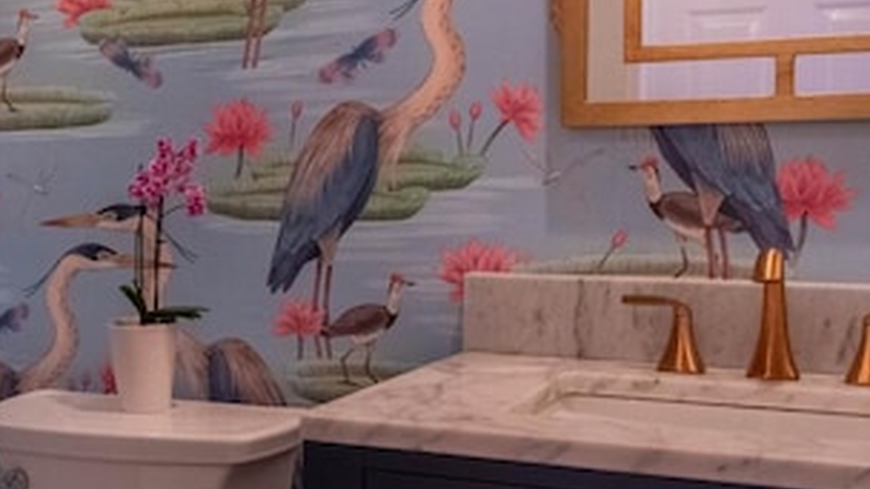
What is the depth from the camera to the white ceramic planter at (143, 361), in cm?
168.1
